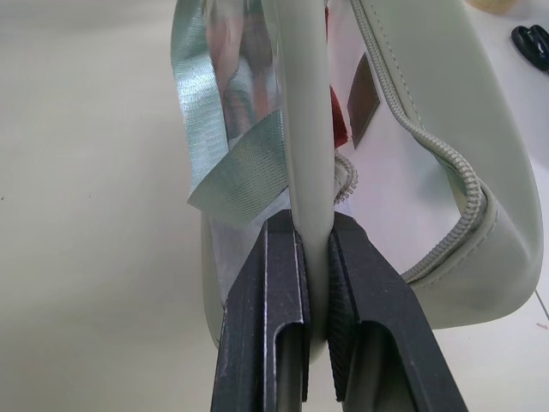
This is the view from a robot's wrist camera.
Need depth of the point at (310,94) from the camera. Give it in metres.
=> 0.072
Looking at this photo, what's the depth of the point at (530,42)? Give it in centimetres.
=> 43.2
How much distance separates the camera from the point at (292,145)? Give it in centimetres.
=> 7.3
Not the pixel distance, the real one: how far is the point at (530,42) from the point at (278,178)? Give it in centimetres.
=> 51.7
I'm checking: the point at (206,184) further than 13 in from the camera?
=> Nope
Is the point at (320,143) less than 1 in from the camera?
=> Nope
